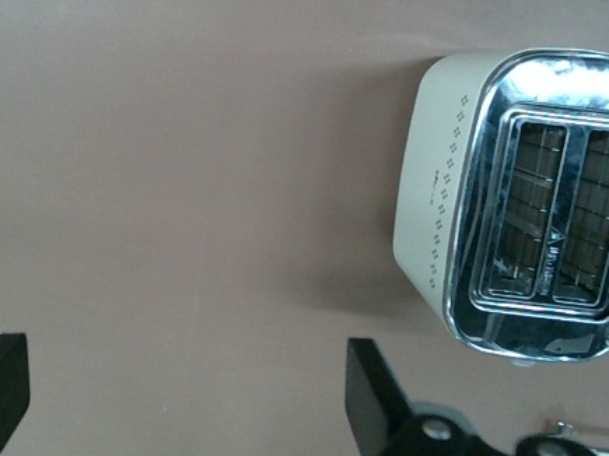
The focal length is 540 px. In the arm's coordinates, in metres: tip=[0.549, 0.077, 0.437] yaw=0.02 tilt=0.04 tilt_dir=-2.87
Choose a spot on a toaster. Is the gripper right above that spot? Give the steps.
Toaster: pixel (536, 164)
Where the gripper would land: (230, 155)
Offset right in the image ≈ 0.253 m
Offset up in the image ≈ 0.010 m
Image right, in the arm's axes = (cos(yaw), sin(yaw)) = (cos(0.02), sin(0.02)) = (1.000, 0.020)
Image up, in the arm's axes = (-sin(yaw), cos(yaw)) = (-0.020, 1.000)
Move = offset right × image right + offset up × image up = 0.253 × (1.000, 0.020) + 0.010 × (-0.020, 1.000) = (0.253, 0.015) m
Goal = tip + move = (0.549, 0.077) + (0.253, 0.015) = (0.802, 0.092) m
Distance to move = √(0.253² + 0.015²) = 0.253 m
Lined up (within 0.02 m)? 0.253 ≥ 0.02, so no
